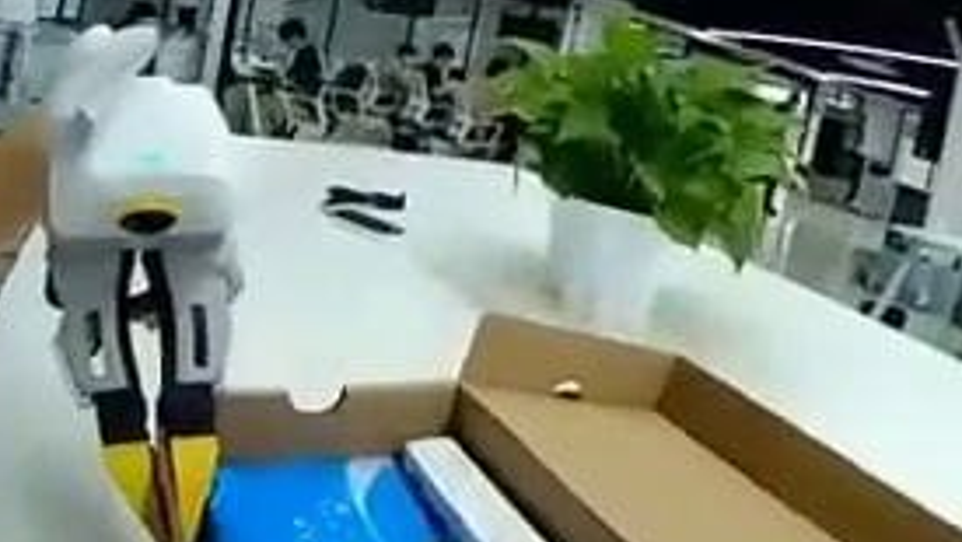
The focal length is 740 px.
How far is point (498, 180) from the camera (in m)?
1.80
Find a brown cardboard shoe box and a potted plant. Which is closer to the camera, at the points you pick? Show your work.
Brown cardboard shoe box: pixel (627, 491), depth ≈ 31.7 cm
Potted plant: pixel (652, 141), depth ≈ 77.7 cm
Comparison: 31.7 < 77.7
Closer: brown cardboard shoe box
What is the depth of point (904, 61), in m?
4.70
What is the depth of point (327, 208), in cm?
112.2
